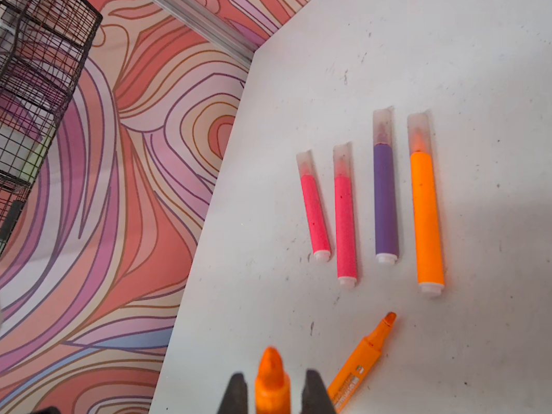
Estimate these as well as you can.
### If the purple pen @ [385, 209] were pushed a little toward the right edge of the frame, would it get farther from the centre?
yes

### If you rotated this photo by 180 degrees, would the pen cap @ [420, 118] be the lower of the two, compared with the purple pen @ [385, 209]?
yes

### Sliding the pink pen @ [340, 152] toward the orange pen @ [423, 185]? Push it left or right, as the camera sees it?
right

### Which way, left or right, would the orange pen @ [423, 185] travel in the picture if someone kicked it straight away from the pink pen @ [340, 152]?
right

